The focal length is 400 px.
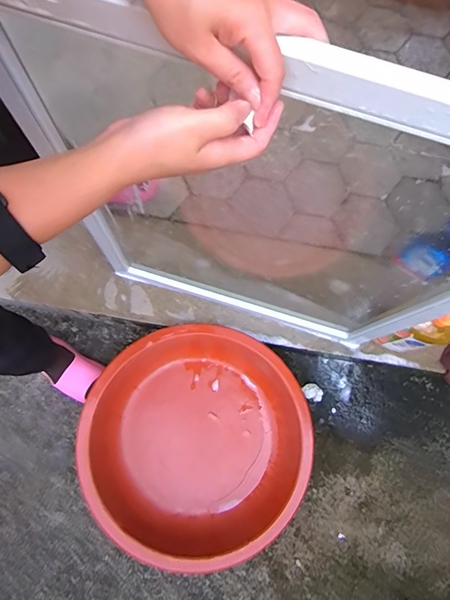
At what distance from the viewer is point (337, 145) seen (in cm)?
114.7

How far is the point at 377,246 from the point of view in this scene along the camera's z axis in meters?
1.12

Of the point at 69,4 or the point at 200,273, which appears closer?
the point at 69,4

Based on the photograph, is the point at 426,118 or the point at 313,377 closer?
the point at 426,118

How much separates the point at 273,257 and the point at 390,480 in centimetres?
69.0

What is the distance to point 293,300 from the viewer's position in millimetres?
1075

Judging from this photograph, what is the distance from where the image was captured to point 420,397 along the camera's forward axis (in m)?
1.14

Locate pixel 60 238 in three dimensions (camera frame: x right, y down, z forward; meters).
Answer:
(-0.443, -0.166, 1.076)

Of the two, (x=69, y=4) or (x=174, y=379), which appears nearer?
(x=69, y=4)

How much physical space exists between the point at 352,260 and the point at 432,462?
60.4cm

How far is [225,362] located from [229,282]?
0.22 metres

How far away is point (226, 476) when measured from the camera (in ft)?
3.47

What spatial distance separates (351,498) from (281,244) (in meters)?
0.72

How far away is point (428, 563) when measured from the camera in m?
1.05

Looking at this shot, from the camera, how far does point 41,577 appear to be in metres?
1.01

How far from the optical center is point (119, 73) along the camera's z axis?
1167 mm

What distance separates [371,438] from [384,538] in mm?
252

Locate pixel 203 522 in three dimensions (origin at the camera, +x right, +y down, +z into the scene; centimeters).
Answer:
(-5.2, 54.9, 98.5)

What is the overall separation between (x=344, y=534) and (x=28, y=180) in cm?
113.7

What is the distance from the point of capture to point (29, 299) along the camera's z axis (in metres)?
1.04

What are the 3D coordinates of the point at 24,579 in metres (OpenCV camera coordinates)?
(-0.508, 0.710, 1.014)
